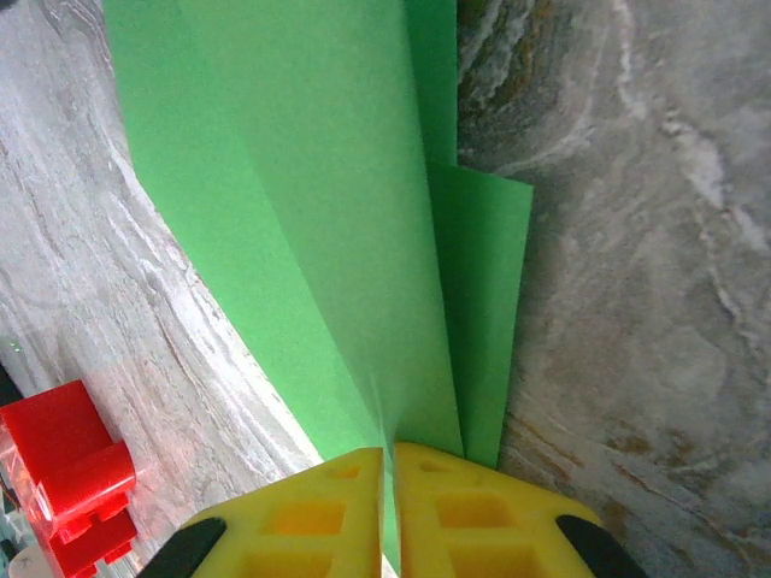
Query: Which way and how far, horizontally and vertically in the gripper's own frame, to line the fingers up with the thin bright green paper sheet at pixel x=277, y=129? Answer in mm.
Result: 20 to the left; 62 up
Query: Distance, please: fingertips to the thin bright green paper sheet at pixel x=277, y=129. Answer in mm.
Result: 67
